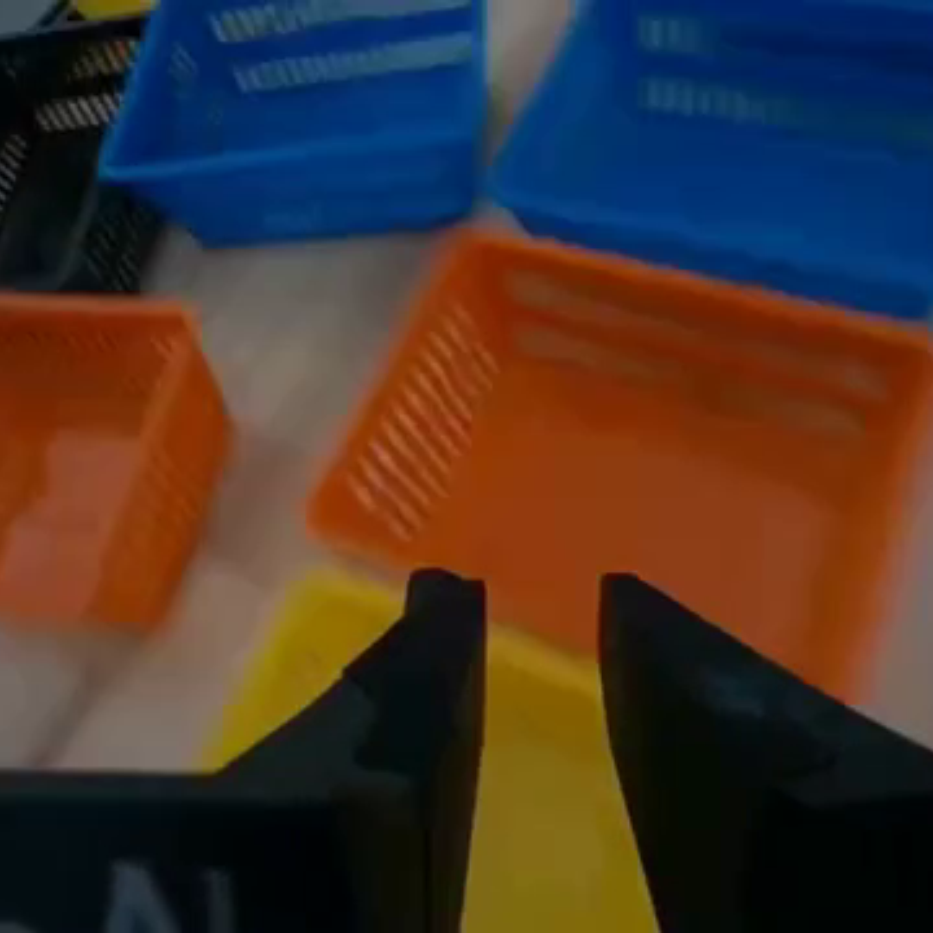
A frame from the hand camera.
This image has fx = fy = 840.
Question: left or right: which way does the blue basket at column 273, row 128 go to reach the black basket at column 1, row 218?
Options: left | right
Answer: left

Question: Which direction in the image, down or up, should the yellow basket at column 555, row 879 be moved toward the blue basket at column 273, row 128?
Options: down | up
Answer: up

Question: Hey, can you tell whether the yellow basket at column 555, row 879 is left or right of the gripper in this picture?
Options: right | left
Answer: right

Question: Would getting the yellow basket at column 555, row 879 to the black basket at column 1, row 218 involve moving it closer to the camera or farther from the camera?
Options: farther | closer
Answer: farther

